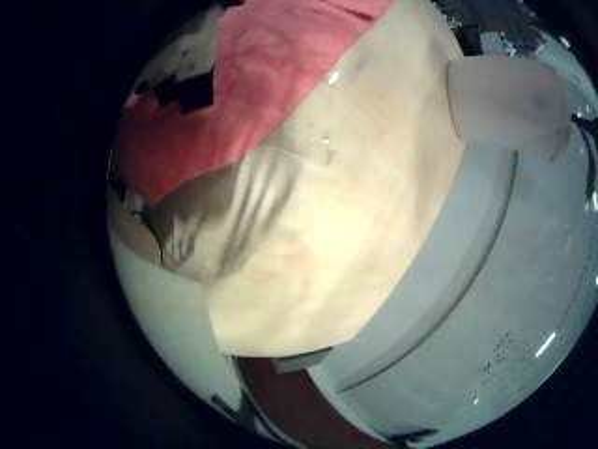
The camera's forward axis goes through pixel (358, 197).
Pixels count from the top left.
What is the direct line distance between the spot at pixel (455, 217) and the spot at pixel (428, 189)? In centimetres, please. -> Close to 53.7 centimetres.
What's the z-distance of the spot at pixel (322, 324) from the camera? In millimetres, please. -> Maybe 172 millimetres.
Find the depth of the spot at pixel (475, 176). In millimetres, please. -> It's roughly 580 millimetres from the lens.
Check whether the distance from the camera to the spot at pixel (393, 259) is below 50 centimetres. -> Yes
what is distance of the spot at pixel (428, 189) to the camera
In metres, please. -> Maybe 0.212 metres.
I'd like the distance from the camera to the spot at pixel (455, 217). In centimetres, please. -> It's about 59.9 centimetres away.
